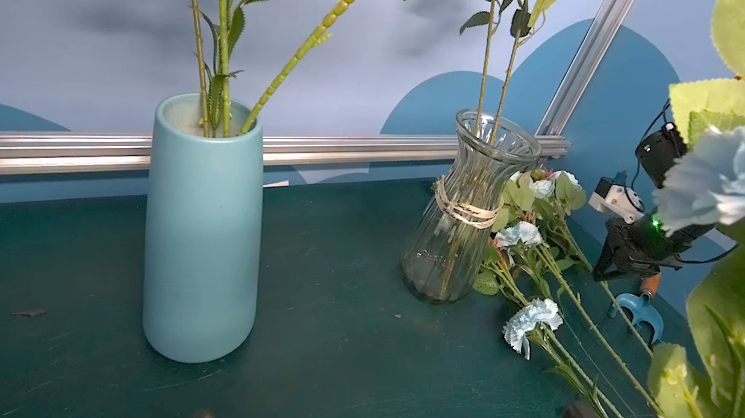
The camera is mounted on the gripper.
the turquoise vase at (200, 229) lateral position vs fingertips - left: 13 cm
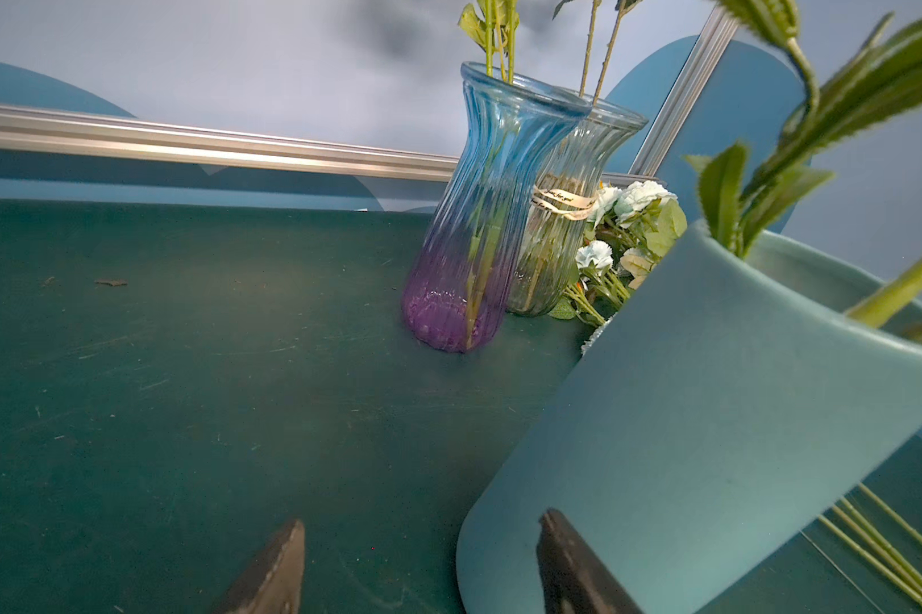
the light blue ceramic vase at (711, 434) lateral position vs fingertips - right: 8 cm
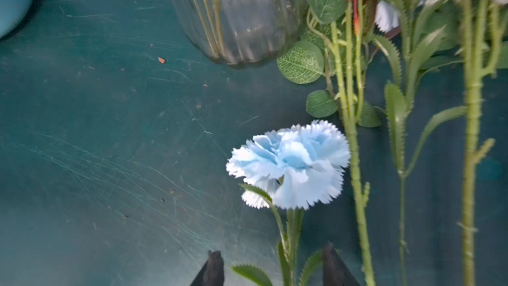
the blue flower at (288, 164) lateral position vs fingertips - right: 1 cm
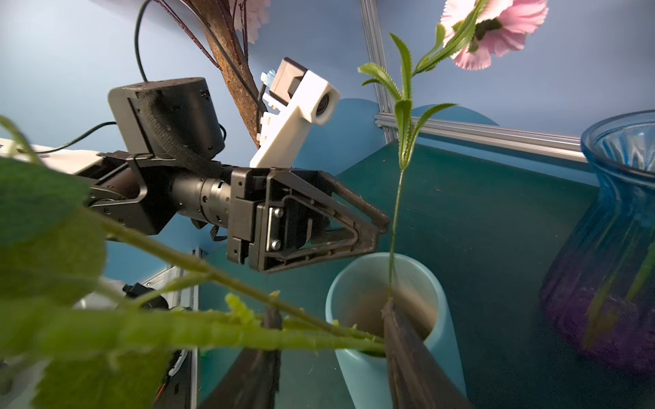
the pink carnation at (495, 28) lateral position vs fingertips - right: 13 cm
